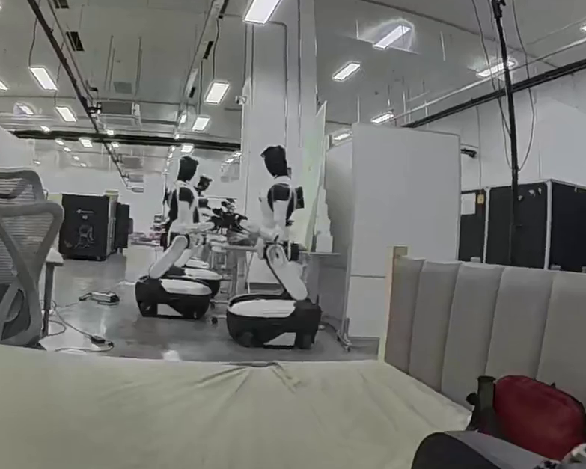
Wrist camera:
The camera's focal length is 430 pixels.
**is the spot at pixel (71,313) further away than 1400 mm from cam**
yes

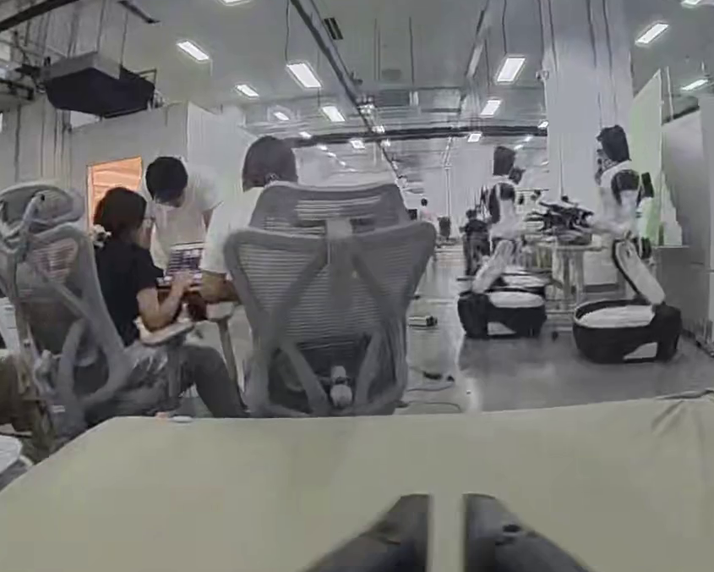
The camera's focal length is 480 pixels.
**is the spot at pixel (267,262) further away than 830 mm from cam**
yes

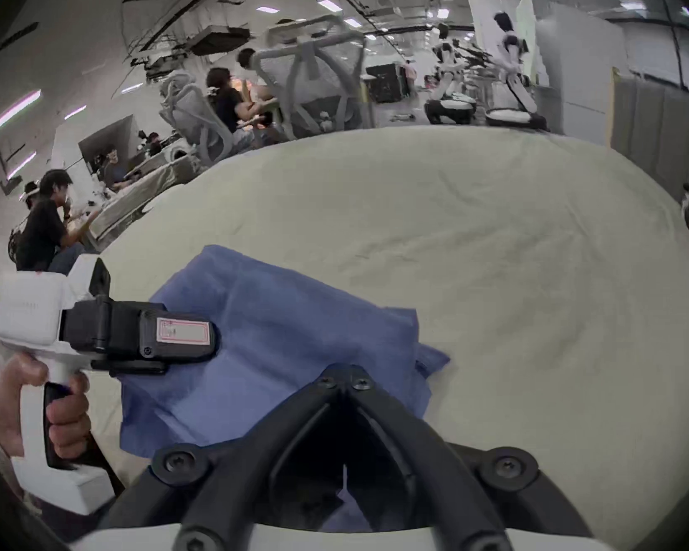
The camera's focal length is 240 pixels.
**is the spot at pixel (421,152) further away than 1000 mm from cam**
no

